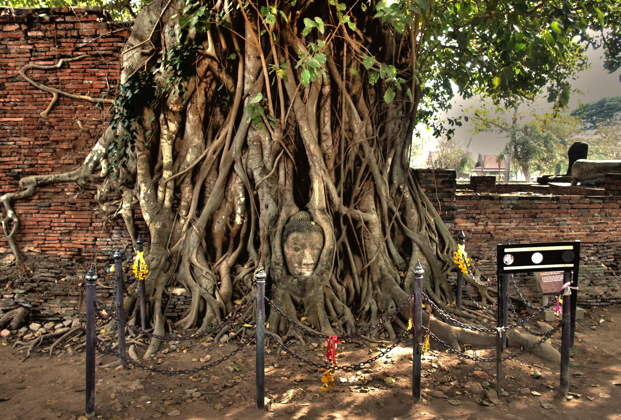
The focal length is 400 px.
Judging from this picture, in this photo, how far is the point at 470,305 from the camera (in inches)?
213

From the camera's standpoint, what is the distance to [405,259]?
5.70 meters

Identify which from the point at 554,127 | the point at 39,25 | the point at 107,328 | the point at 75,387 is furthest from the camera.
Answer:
the point at 554,127

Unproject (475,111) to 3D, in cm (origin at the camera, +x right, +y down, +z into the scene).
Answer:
(573, -340, 1398)

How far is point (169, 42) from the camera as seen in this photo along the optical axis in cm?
525

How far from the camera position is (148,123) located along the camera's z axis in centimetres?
533

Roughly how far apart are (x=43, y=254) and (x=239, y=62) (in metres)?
4.01

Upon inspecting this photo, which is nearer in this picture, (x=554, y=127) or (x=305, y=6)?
(x=305, y=6)

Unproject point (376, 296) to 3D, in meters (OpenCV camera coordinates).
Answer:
(0.83, 1.09, 5.07)

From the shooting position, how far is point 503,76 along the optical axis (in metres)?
6.74

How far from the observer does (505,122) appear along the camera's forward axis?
26688 millimetres

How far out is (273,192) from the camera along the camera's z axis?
5164mm

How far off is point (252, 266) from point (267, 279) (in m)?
0.38

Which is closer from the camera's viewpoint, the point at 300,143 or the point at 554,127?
the point at 300,143

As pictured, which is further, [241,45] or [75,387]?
[241,45]

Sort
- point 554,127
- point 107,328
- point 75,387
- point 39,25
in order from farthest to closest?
point 554,127
point 39,25
point 107,328
point 75,387

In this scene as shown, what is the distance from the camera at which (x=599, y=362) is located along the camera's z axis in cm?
421

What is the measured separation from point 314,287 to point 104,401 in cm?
236

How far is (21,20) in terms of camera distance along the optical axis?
583cm

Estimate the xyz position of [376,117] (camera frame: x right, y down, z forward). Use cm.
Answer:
(96, -133, 582)

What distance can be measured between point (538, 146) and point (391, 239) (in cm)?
2552

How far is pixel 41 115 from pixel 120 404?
15.2 feet

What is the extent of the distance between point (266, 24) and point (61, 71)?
329cm
